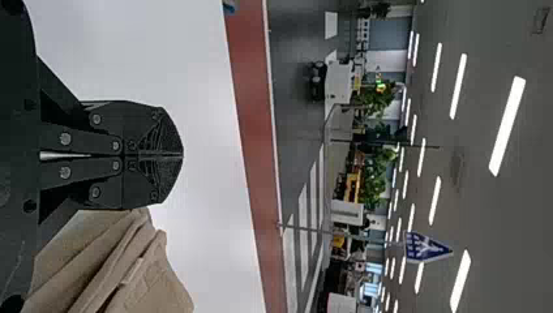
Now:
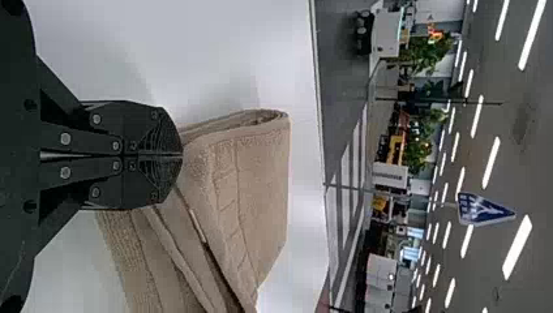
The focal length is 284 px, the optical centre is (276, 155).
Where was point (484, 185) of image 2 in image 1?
[431, 222]
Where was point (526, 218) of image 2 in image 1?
[465, 253]
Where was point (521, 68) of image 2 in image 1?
[451, 117]
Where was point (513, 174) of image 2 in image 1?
[453, 211]
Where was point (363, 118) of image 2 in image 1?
[320, 157]
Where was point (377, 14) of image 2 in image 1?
[330, 66]
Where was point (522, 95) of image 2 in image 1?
[455, 141]
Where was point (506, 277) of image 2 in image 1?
[453, 312]
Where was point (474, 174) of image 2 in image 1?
[421, 211]
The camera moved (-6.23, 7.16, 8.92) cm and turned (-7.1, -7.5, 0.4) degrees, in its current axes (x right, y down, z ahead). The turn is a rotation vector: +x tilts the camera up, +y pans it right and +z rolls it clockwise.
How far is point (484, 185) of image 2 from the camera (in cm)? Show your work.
Same point in image 1: (431, 222)
Lens distortion: small
Corrected for the turn = (431, 222) rotated by (7.1, 7.5, -0.4) degrees = (479, 188)
Parallax in x = 479 − 484 = -5 px, too small to triangulate
Depth by eye ≈ 596.3 cm
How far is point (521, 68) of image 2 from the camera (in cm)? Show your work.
Same point in image 1: (451, 117)
Lens distortion: small
Corrected for the turn = (451, 117) rotated by (7.1, 7.5, -0.4) degrees = (513, 73)
Parallax in x = 513 − 521 = -8 px, too small to triangulate
Depth by eye ≈ 497.6 cm
